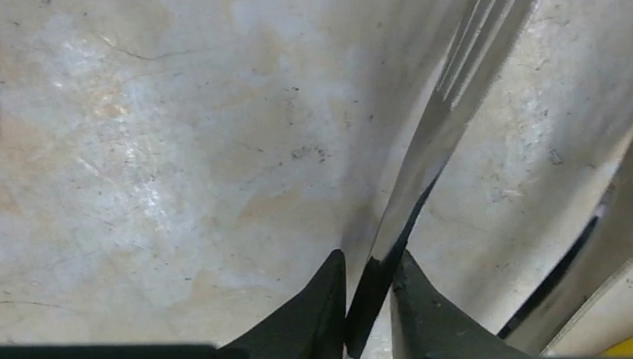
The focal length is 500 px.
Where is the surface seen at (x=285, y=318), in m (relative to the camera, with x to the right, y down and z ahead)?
(-0.006, 0.026, 0.092)

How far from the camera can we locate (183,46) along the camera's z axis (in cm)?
13.0

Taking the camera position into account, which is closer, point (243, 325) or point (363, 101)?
point (363, 101)

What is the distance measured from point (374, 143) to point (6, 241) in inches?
4.36

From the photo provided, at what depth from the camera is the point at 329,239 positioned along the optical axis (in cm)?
15.1

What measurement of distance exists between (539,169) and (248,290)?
97mm

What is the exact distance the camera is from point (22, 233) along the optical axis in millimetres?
151

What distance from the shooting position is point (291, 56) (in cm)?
13.0

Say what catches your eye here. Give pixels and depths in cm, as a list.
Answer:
- tweezers (471, 48): 12.8 cm
- tabletop (105, 151): 14.1 cm

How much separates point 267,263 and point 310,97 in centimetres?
5.3

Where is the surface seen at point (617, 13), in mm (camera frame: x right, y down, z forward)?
(80, -44, 124)

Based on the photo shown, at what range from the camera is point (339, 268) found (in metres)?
0.124

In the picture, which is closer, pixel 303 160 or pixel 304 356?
pixel 304 356

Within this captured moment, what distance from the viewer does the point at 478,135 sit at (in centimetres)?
13.7

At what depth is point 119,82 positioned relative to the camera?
134 millimetres

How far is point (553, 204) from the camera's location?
145mm

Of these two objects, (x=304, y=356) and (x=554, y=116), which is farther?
(x=554, y=116)

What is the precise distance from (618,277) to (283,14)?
135mm
